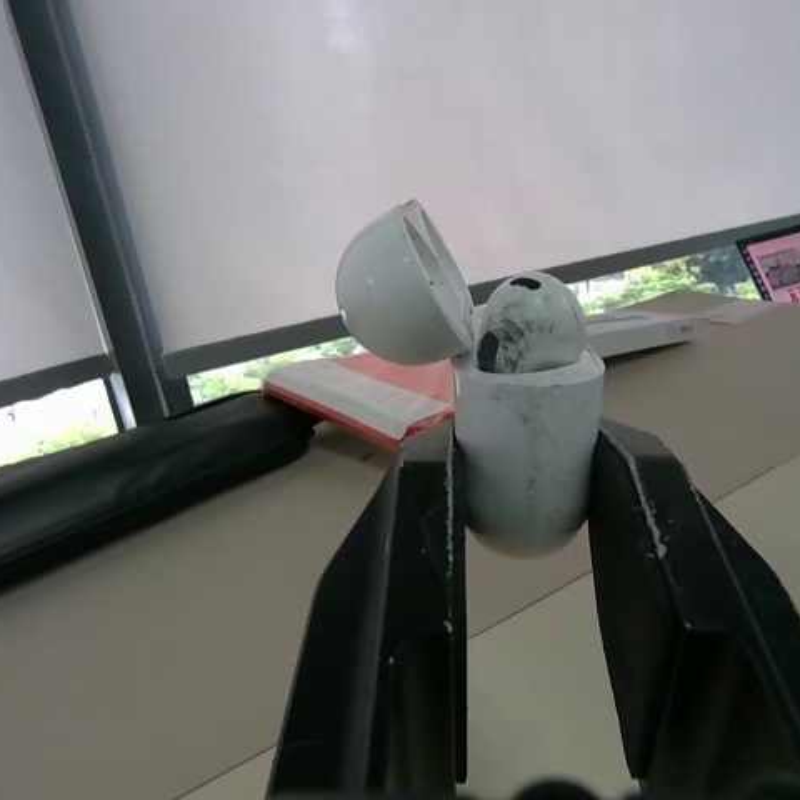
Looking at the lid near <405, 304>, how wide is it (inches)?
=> Probably around 0.7 inches.
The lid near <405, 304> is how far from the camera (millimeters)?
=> Close to 78 millimeters.
